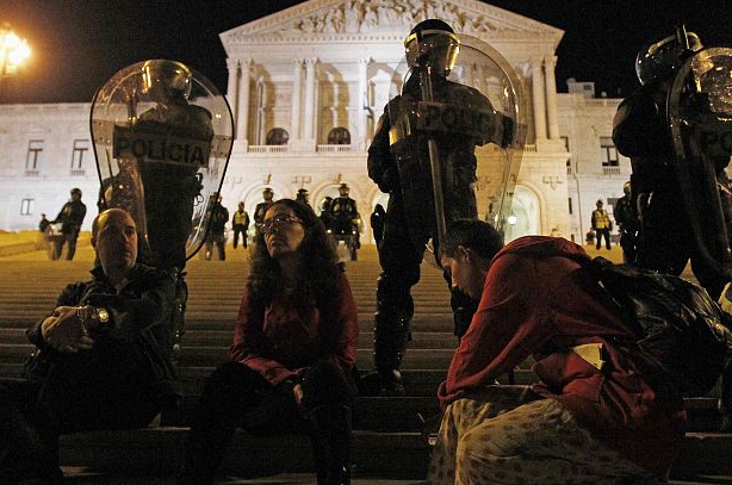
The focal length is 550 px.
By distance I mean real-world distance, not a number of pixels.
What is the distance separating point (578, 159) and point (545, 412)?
40.8 m

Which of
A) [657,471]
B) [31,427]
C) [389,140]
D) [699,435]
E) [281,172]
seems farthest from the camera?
[281,172]

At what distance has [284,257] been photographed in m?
2.45

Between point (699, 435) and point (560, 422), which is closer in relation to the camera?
point (560, 422)

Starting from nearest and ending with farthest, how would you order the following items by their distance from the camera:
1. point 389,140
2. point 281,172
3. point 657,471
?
point 657,471 < point 389,140 < point 281,172

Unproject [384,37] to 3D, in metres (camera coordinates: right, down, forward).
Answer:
(1.11, -12.82, 35.57)

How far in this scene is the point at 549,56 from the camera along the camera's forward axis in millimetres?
35832

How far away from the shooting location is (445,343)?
14.9 ft

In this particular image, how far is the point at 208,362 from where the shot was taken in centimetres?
374

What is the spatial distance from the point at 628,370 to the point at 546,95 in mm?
36865

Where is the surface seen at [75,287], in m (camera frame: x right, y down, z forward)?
(-1.33, 0.21, 2.47)

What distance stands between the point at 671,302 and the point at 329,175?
3153cm

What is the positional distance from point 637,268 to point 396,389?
166 centimetres

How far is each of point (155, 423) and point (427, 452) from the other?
1318mm

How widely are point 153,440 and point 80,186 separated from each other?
41.2m

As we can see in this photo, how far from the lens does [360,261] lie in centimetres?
1214

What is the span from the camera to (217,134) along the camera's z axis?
146 inches

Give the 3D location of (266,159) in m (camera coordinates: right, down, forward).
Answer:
(-5.90, -4.90, 32.75)

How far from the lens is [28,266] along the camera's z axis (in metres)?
10.3

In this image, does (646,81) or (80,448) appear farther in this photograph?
(646,81)

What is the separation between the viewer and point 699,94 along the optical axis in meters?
3.31

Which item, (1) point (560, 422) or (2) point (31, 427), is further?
(2) point (31, 427)

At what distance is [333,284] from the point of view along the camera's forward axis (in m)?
2.40
